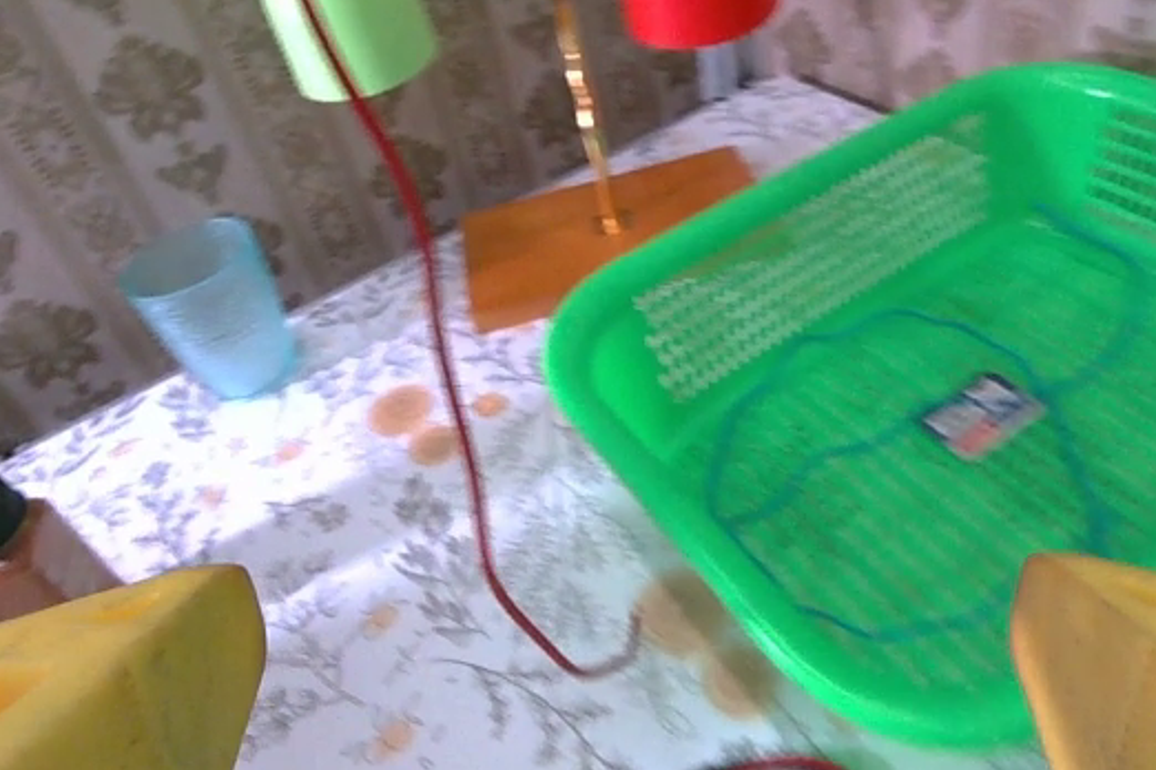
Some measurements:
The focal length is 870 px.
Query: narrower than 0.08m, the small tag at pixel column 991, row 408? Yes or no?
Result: Yes.
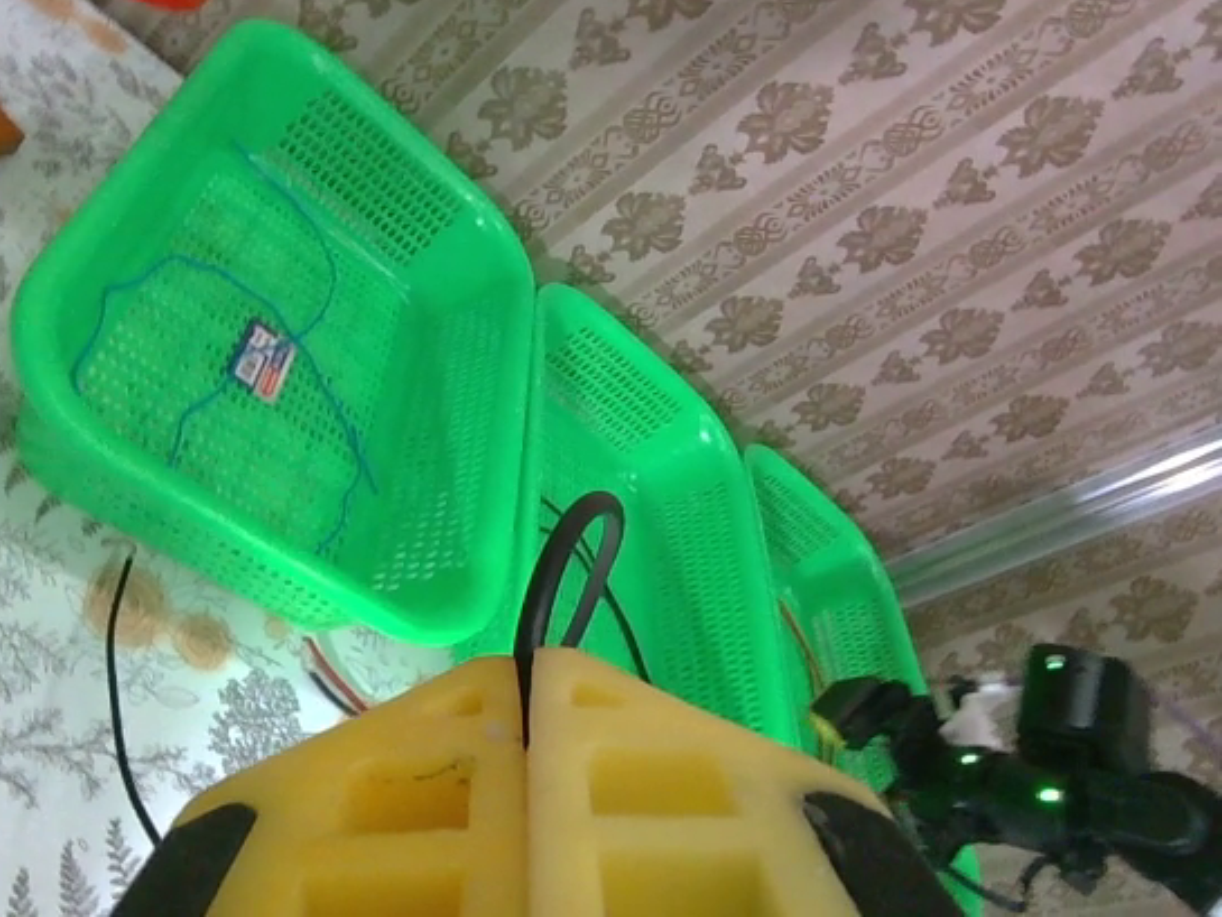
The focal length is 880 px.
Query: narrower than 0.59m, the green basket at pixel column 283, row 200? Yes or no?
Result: Yes.
